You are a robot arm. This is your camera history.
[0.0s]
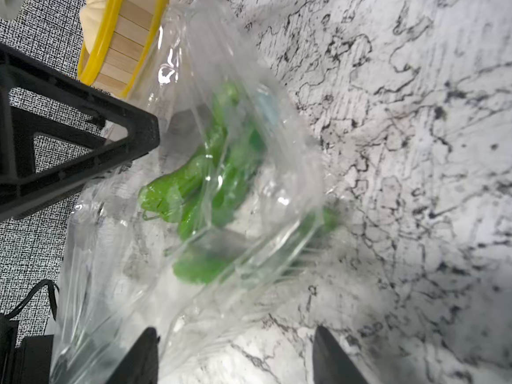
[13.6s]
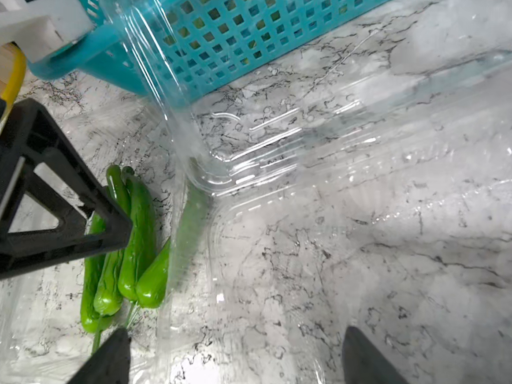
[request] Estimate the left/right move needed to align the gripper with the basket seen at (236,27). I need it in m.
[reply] 0.001 m to the left
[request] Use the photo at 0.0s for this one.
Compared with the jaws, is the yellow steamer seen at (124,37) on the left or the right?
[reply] Left
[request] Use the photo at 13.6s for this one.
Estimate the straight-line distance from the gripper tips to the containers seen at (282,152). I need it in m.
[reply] 0.143 m
